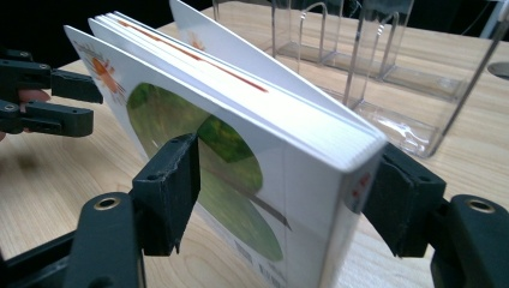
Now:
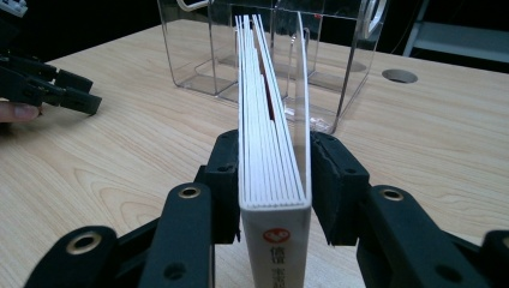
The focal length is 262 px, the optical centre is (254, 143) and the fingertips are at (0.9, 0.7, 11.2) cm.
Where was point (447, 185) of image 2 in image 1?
out of view
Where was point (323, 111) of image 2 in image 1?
[408, 120]
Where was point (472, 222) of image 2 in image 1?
out of view
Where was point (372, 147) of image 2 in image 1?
[489, 179]
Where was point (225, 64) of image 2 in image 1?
[283, 55]
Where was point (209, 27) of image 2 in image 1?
[272, 11]
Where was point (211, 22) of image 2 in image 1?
[275, 6]
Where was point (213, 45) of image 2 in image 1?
[274, 32]
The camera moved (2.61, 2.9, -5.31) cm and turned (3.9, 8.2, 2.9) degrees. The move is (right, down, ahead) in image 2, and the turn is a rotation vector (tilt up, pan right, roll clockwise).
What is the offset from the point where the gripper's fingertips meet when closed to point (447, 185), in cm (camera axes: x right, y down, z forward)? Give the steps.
Match in image 1: out of view, so can't triangulate
Depth ≈ 22.6 cm
Right of the camera ≈ 16.9 cm
Down from the camera ≈ 3.6 cm
From the fingertips = (right, down, depth) − fingertips = (16.9, 3.6, 22.6) − (0.9, 0.7, 11.2) = (16.0, 2.9, 11.4) cm
Between the fingers? no
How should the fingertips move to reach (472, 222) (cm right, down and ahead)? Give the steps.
Match in image 1: out of view, so can't triangulate
Depth ≈ 19.6 cm
Right of the camera ≈ 16.5 cm
Down from the camera ≈ 6.0 cm
From the fingertips = (right, down, depth) − fingertips = (16.5, 6.0, 19.6) − (0.9, 0.7, 11.2) = (15.6, 5.3, 8.4) cm
Between the fingers? no
